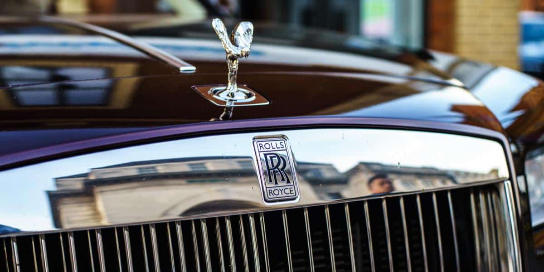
true distance the rectangular enamel badge at [275, 169] to the chrome hood ornament at [233, 56] ... 16.4 centimetres
the badge chrome frame at [264, 169] depth ... 118.4 centimetres
the rectangular enamel badge at [275, 169] or the chrome trim strip at [127, 41] farther away ... the chrome trim strip
distance camera to the chrome hood ornament at [233, 56] ... 126.5 centimetres
estimated depth of the spot at pixel [128, 171] ... 114.9 centimetres
